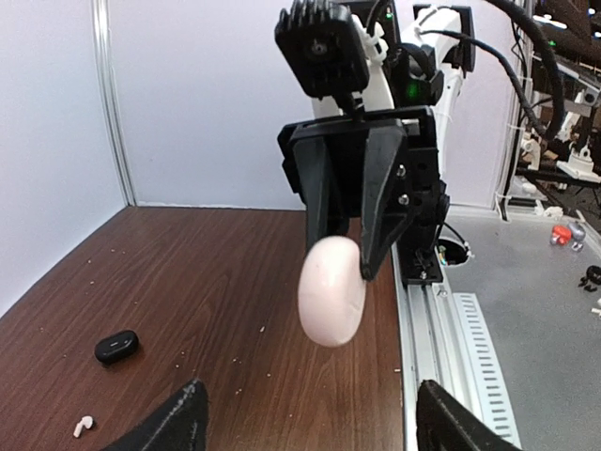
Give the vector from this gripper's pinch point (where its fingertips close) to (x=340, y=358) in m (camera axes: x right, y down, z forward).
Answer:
(0.038, 0.098, 0.274)

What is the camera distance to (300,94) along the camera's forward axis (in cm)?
65.0

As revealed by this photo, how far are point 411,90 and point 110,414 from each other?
1.559ft

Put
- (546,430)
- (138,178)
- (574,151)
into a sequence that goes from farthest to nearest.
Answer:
1. (574,151)
2. (138,178)
3. (546,430)

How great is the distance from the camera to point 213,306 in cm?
45.3

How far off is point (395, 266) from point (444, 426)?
1.545ft

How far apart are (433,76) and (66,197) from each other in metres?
0.786

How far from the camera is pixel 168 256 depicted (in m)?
0.571

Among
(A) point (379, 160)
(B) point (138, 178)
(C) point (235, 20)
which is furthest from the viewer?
(B) point (138, 178)

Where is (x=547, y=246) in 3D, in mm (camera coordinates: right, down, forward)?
(511, 24, 544)

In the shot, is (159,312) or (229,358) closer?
(229,358)

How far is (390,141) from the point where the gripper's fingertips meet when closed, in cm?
12.8

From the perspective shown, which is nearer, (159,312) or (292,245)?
(159,312)

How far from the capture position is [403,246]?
523mm

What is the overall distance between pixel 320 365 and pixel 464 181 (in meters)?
0.564

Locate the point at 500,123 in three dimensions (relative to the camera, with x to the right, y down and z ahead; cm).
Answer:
(43.8, -25.5, 60.0)

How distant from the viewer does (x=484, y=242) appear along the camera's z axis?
571 millimetres

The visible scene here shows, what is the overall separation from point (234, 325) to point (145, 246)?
1.060ft

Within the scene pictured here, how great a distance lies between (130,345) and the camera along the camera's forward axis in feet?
1.180

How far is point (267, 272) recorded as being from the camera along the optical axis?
0.525 m

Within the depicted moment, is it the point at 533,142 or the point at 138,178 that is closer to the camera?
the point at 138,178

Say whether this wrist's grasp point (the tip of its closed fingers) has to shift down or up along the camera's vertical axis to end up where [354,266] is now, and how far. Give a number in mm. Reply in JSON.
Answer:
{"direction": "up", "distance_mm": 40}

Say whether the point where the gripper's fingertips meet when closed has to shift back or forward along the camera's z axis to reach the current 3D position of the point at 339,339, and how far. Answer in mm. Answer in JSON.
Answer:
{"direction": "forward", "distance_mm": 34}

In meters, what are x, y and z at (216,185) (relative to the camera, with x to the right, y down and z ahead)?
(-0.241, -0.130, 0.796)

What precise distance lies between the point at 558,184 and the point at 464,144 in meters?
0.629

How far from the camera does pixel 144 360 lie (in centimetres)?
35.8

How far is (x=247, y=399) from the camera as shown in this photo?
0.318 metres
